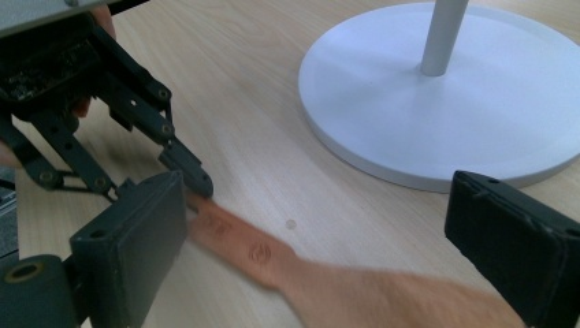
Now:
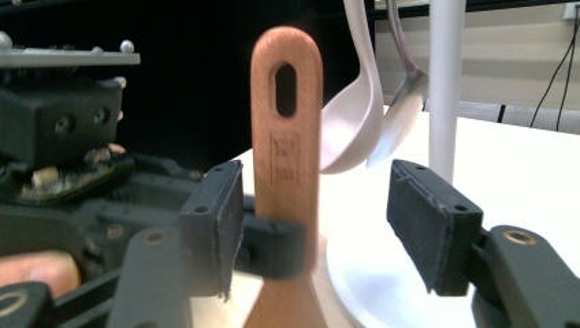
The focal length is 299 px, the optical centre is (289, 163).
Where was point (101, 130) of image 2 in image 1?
moved
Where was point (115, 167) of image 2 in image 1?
moved
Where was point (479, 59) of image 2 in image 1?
out of view
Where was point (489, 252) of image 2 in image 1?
on the gripper
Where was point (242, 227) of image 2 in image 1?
moved
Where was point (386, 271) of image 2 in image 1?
[365, 87]
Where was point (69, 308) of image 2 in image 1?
on the gripper
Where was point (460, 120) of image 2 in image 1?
out of view
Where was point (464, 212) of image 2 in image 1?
on the gripper
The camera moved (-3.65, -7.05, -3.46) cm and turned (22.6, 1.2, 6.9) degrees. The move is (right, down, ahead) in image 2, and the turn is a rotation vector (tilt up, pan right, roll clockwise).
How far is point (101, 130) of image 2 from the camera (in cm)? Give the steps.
In image 1: it moved, so can't triangulate
Depth ~ 15.2 cm
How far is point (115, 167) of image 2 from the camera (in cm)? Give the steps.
In image 1: it moved, so can't triangulate
Depth ~ 14.6 cm
